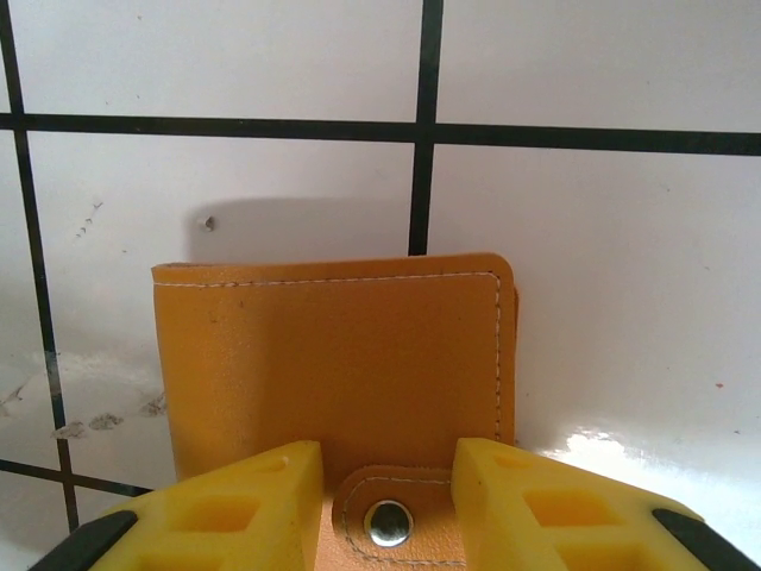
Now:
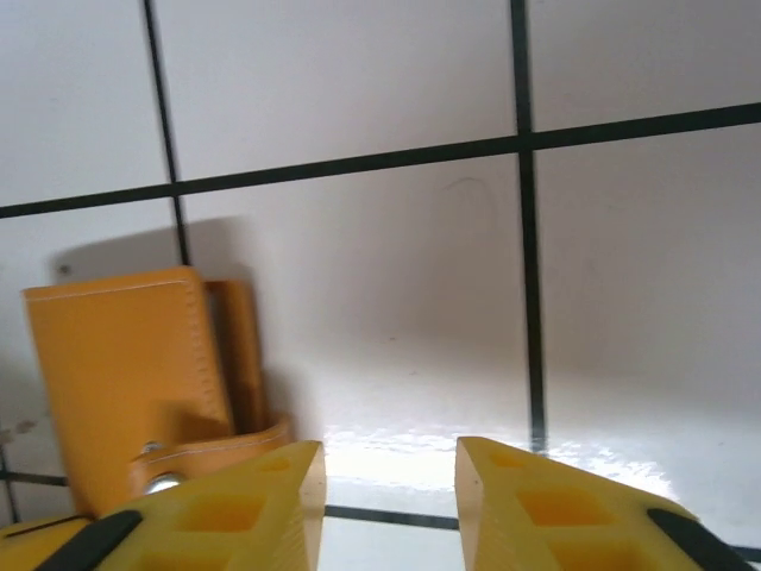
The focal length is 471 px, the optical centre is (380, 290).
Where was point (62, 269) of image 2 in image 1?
[207, 224]
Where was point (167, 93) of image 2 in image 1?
out of view
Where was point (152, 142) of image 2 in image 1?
[400, 62]
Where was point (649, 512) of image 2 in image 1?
on the gripper
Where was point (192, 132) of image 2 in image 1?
[472, 59]
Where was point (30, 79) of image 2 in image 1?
out of view
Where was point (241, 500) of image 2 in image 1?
on the gripper
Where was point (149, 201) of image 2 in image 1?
[373, 149]
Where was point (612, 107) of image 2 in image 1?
out of view
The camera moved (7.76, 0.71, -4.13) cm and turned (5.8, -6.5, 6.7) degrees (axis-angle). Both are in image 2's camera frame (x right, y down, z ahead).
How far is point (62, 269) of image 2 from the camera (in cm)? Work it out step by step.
Same point in image 1: (207, 224)
Lens distortion: small
Corrected for the turn = (207, 224) rotated by (-5.8, 6.5, -6.7) degrees = (263, 290)
Disparity in x = 263 - 62 = 201 px
Pixels from centre = 263 - 380 = -117 px
Depth = (focal length · move right - pixels from centre · move ahead) / disparity = (471 · 7.76 - (-117) · (-4.13)) / 201 = (3654.96 - 483.21) / 201 = 3171.75 / 201 = 15.8 cm
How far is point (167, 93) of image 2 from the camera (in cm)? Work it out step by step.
Same point in image 1: out of view, so can't triangulate
Estimated depth ≈ 13.5 cm
